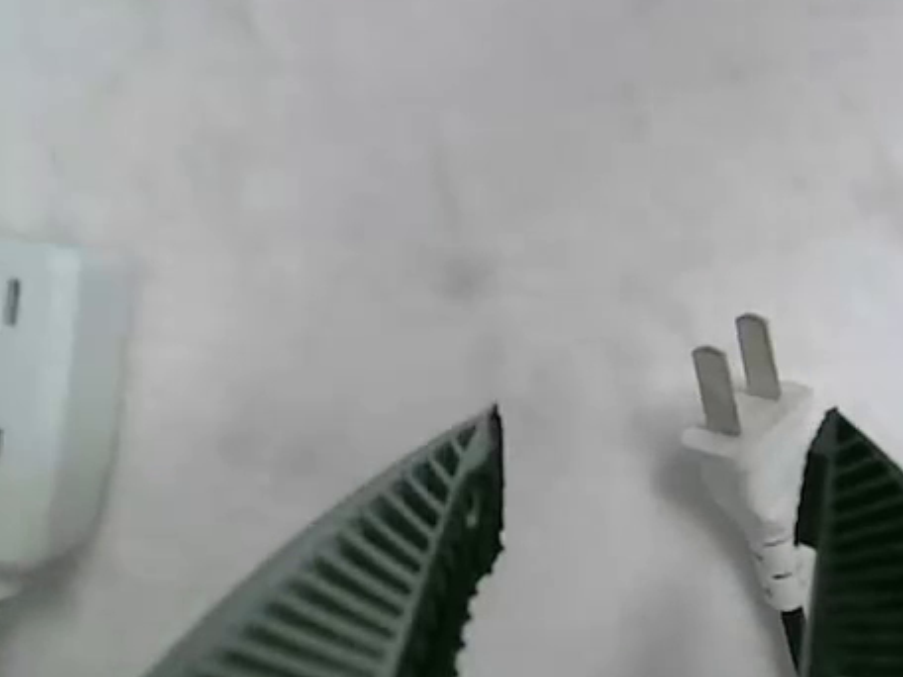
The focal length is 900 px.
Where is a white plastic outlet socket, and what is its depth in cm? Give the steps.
Location: (0, 392)
Edges: (25, 240), (25, 577)
Size in the image = 577 − 240 = 337 px
True size ≈ 5.8 cm
Depth = focal length × true size / size in the image = 900 × 5.8 / 337 = 15.5 cm
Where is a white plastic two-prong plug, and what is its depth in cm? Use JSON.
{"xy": [751, 460], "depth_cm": 16.1}
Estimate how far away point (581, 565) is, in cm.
17.2
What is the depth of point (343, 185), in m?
0.162
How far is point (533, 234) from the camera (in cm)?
16.5
